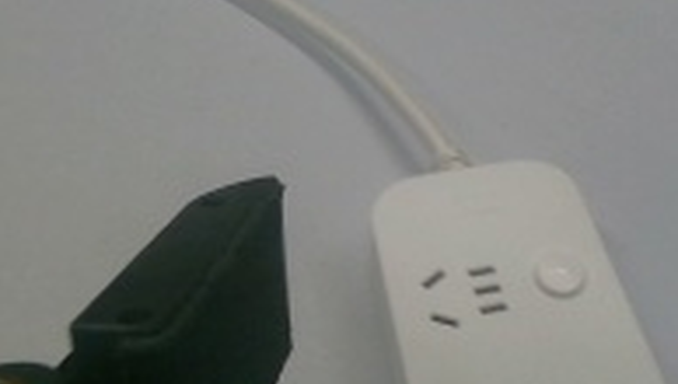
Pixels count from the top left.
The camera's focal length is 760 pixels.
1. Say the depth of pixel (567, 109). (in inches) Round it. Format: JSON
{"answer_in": 12}
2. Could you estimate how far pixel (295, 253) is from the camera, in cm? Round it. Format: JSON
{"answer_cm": 26}
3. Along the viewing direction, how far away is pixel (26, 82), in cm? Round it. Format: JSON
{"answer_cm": 32}
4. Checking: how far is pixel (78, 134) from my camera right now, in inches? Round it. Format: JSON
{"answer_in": 12}
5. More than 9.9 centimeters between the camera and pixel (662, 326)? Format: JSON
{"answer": true}
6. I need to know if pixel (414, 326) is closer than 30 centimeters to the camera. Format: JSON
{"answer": true}
